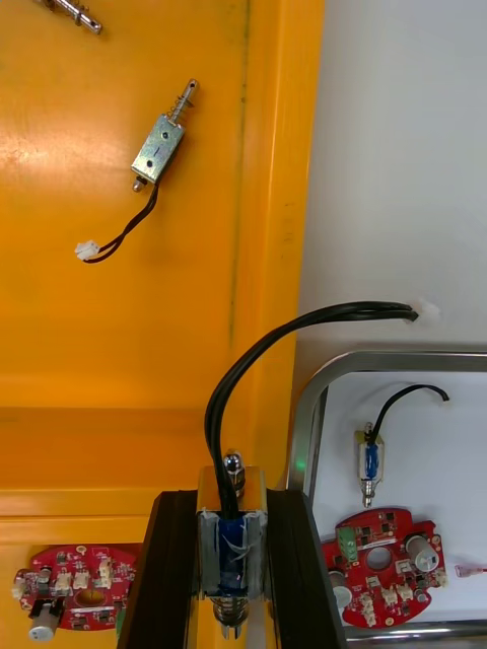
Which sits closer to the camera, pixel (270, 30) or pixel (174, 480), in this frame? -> pixel (270, 30)
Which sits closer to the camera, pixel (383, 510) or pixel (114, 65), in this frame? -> pixel (114, 65)
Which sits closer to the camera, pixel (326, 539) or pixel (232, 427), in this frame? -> pixel (232, 427)
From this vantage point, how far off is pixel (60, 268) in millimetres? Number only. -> 215
